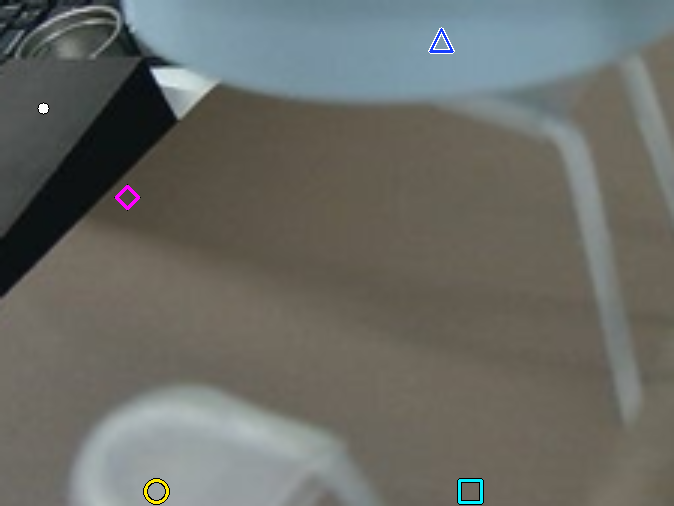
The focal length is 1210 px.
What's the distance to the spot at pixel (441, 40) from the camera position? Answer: approximately 108 mm
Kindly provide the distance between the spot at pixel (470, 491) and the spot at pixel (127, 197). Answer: approximately 184 mm
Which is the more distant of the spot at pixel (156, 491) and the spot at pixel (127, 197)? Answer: the spot at pixel (127, 197)
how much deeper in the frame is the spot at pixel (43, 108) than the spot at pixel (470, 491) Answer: approximately 264 mm
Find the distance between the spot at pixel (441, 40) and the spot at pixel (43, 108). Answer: approximately 481 mm
